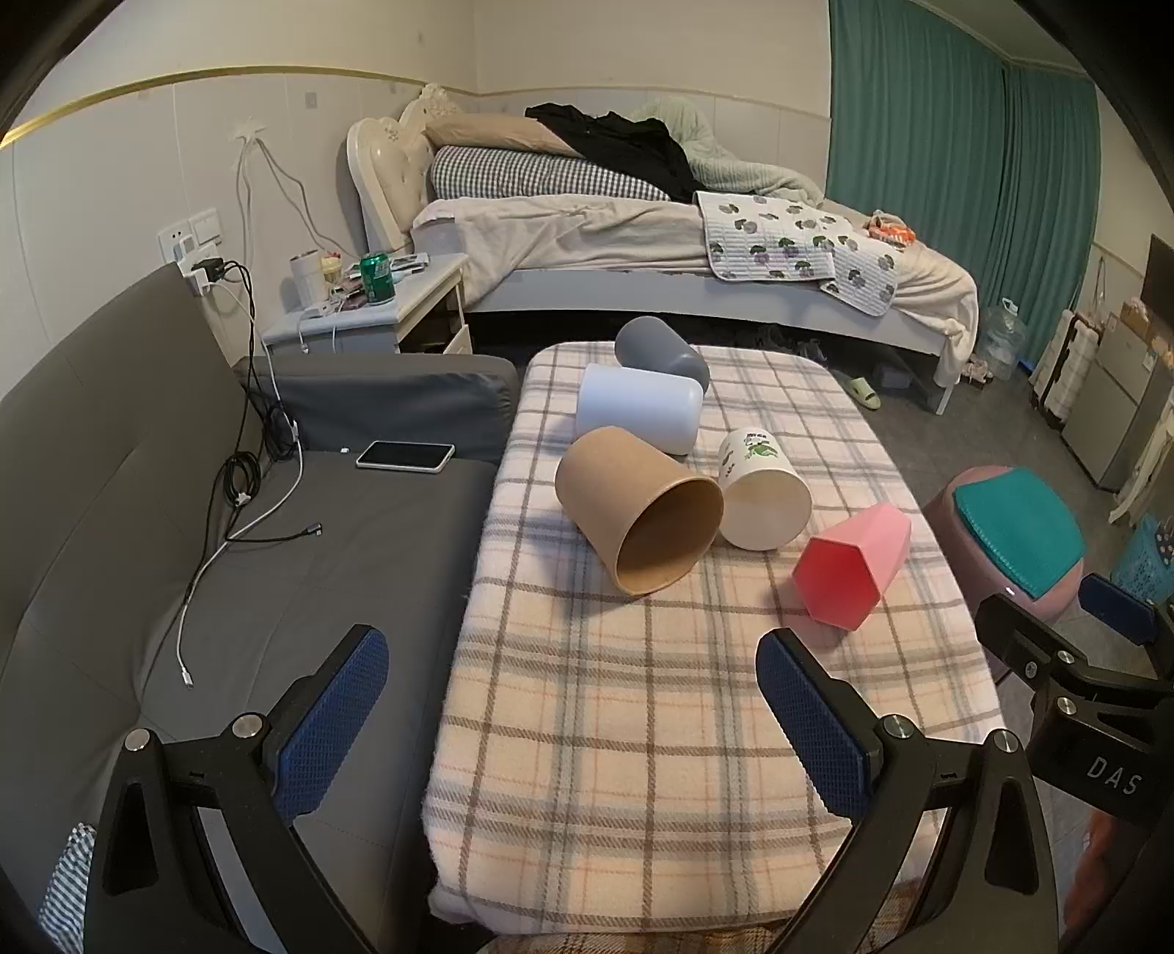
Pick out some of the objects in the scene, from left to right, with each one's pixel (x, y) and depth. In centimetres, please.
white plastic cup: [307, 268]; 82.9 cm
green soda can: [377, 281]; 79.7 cm
smartphone: [420, 457]; 70.8 cm
white nightstand: [425, 312]; 98.4 cm
gray cup: [646, 343]; 43.3 cm
brown paper cup: [649, 517]; 33.3 cm
white plastic cup: [663, 410]; 35.7 cm
white paper cup: [767, 505]; 28.9 cm
pink hexagonal cup: [844, 570]; 23.9 cm
green slipper: [858, 388]; 136.1 cm

